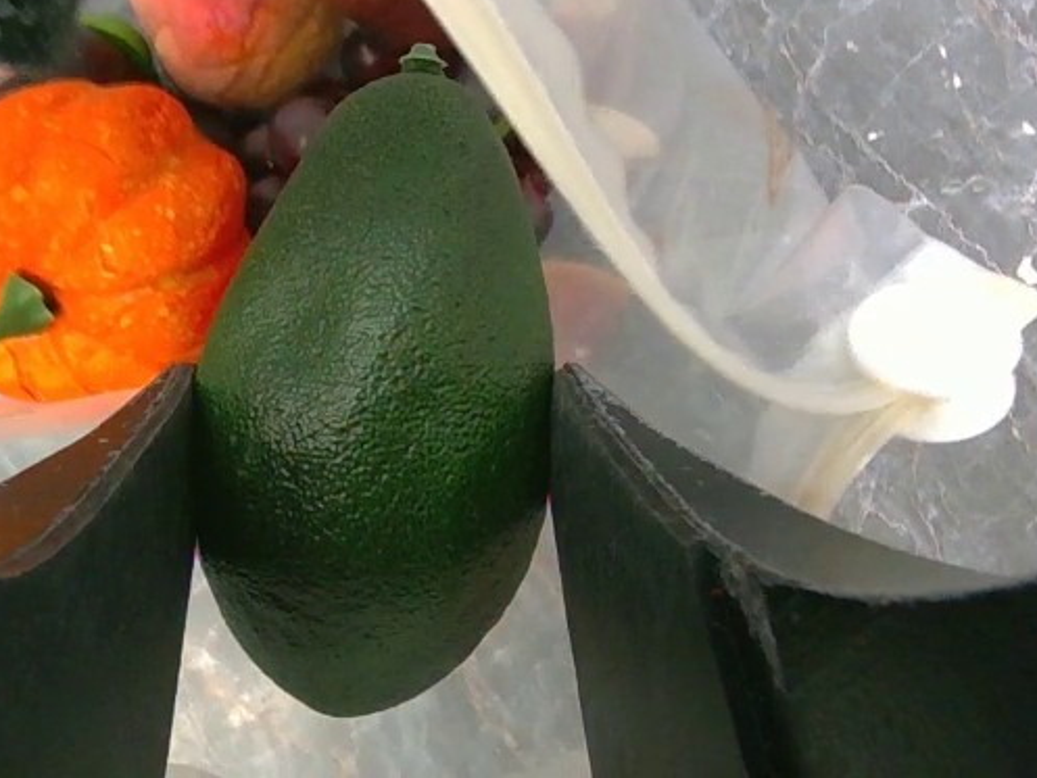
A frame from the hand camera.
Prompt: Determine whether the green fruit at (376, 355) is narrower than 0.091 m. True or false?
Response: True

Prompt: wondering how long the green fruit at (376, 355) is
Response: 0.097 m

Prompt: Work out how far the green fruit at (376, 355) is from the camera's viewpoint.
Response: 0.123 m

